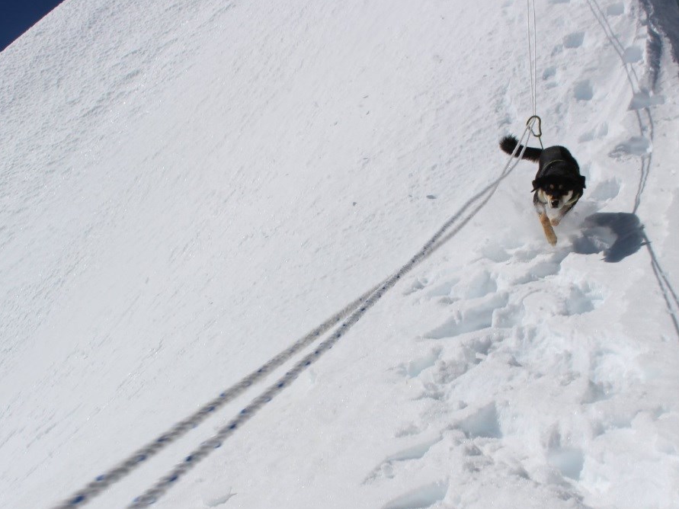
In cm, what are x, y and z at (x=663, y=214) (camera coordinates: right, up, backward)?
(202, 25, -410)

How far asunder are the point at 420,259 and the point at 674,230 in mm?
1665

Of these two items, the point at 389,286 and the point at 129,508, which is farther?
the point at 389,286

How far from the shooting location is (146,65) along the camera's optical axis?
47.5 feet

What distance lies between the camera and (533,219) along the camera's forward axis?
4590 millimetres

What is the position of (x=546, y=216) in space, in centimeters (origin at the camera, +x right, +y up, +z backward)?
(133, 25, -424)

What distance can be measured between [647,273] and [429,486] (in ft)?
6.02

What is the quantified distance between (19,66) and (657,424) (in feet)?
56.8

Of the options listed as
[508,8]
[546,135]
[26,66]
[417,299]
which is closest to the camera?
[417,299]

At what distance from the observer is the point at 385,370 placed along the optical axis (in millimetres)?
3589

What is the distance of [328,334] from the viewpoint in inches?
172

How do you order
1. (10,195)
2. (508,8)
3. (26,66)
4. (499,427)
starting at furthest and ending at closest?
(26,66) > (10,195) > (508,8) > (499,427)

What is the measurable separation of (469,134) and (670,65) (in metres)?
1.87

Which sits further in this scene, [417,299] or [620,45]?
[620,45]

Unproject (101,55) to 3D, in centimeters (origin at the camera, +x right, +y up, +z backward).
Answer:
(-546, 458, -1546)

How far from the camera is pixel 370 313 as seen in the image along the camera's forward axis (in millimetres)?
4357

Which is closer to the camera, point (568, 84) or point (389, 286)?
point (389, 286)

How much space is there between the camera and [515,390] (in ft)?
10.0

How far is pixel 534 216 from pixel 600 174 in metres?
0.70

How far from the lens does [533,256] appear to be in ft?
13.6

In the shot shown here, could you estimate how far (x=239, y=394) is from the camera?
415 centimetres

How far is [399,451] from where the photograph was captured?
2862mm

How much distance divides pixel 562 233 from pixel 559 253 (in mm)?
288
